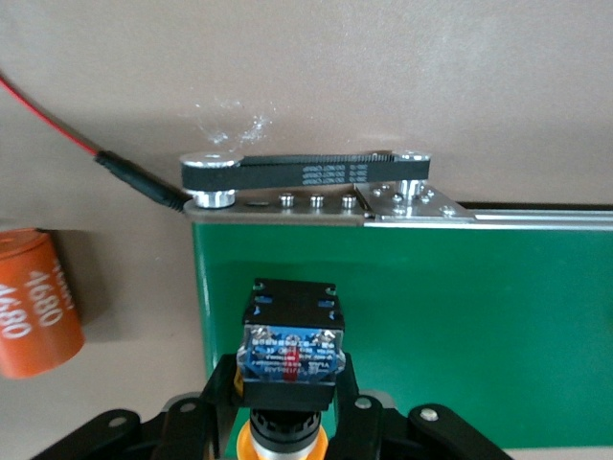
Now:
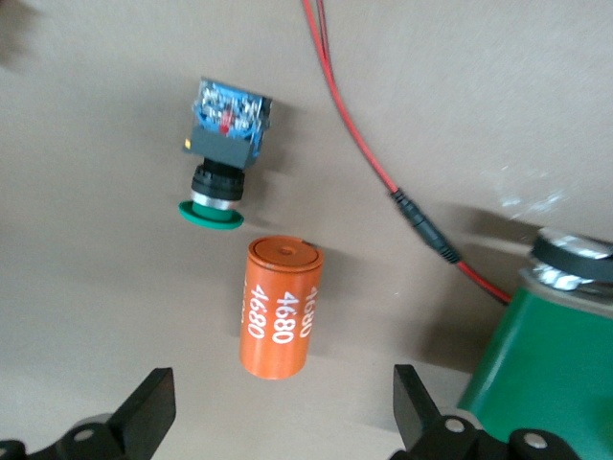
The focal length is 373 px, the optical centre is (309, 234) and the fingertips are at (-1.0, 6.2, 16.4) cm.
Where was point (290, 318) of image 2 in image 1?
[15, 309]
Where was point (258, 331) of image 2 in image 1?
out of view
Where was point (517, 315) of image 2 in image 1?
[197, 247]
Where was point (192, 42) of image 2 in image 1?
out of view
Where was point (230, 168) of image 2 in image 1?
out of view
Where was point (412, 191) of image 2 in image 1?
[122, 152]
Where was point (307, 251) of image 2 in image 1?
[29, 238]
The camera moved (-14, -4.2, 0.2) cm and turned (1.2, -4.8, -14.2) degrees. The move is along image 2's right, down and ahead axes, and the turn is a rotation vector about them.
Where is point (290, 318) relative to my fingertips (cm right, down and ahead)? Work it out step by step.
Same point in image 1: (15, 309)
Lens distortion: small
With the camera's turn undone = (15, 309) rotated by (-1.2, 4.8, 14.2) degrees = (52, 246)
Shift in x = 52 - 290 = -238 px
Pixels from centre = 52 - 309 = -257 px
Depth = (focal length * move right - pixels from centre * move ahead) / shift = (373 * (-14) - (-257) * 0.2) / (-238) = (-5222 - (-51.4)) / (-238) = -5170.6 / (-238) = 21.7 cm
Right of the camera = (x - centre x) * depth / focal length = (290 - 309) * 21.7 / 373 = -1.1 cm
Down from the camera = (y - centre y) * depth / focal length = (318 - 234) * 21.7 / 373 = 4.9 cm
Offset = (right, down, depth) - fingertips = (-1.1, 4.9, 21.7) - (-1.0, 6.2, 16.4) = (-0.1, -1.3, 5.3) cm
Would the fingertips close on that exact spot? no
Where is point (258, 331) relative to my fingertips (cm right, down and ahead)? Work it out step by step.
Same point in image 1: out of view, so can't triangulate
Depth by eye ~ 22.3 cm
Right of the camera = (x - centre x) * depth / focal length = (258 - 309) * 22.3 / 373 = -3.0 cm
Down from the camera = (y - centre y) * depth / focal length = (331 - 234) * 22.3 / 373 = 5.8 cm
Offset = (right, down, depth) - fingertips = (-3.0, 5.8, 22.3) - (-1.0, 6.2, 16.4) = (-2.0, -0.4, 5.9) cm
Would the fingertips close on that exact spot? no
